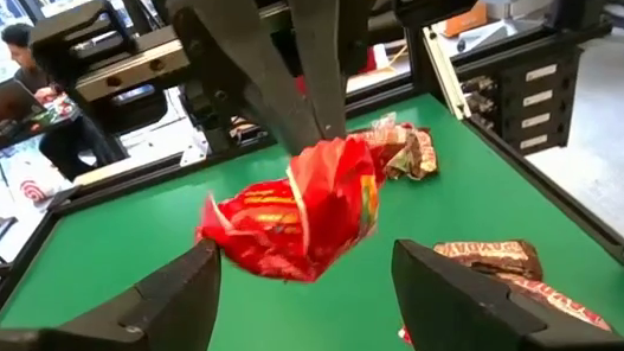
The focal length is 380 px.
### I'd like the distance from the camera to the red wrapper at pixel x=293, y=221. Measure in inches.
3.8in

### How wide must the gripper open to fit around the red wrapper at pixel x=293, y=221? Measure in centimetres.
2.6cm

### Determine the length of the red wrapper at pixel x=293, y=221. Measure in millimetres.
42mm

